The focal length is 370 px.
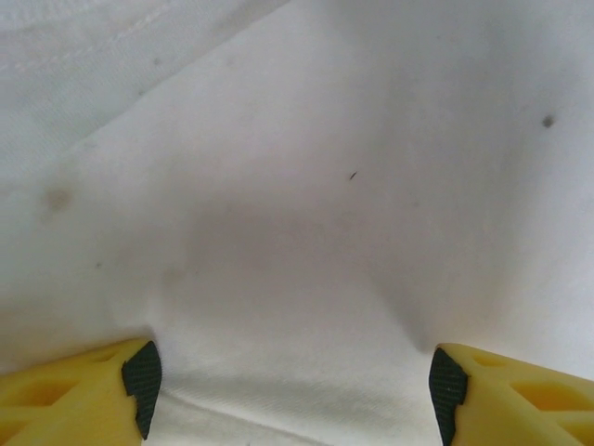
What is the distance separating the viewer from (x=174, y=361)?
9.8 centimetres

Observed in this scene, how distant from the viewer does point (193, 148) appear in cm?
8.3

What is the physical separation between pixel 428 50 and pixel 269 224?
0.176 ft

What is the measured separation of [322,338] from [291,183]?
0.044 meters

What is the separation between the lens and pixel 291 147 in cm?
8.5

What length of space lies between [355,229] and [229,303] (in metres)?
0.038

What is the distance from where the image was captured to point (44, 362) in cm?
9.4

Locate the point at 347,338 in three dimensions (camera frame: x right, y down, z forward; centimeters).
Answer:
(1.6, 3.1, 10.1)

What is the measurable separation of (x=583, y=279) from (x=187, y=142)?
113 millimetres

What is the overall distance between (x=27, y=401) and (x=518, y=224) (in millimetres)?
119

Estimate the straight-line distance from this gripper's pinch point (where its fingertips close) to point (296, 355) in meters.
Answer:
0.007

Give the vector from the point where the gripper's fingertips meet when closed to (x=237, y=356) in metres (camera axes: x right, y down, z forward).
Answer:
(-0.015, 0.001, 0.006)

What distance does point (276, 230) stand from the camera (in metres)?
0.090

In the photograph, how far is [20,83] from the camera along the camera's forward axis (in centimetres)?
7.6

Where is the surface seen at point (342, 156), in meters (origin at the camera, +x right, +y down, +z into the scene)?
(0.012, -0.016, 0.087)

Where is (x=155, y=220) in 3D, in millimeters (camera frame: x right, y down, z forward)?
(-32, -1, 87)

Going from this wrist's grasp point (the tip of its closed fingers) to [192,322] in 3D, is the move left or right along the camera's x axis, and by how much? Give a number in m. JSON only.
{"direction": "left", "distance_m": 0.027}

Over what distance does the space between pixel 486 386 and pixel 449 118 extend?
5.9 centimetres

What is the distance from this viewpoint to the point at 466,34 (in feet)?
0.266

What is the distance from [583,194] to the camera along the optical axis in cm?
9.5

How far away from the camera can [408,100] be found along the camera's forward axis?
84mm

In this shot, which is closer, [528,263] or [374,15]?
[374,15]

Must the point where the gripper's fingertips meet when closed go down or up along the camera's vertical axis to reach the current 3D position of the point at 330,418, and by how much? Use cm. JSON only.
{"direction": "down", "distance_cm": 2.3}
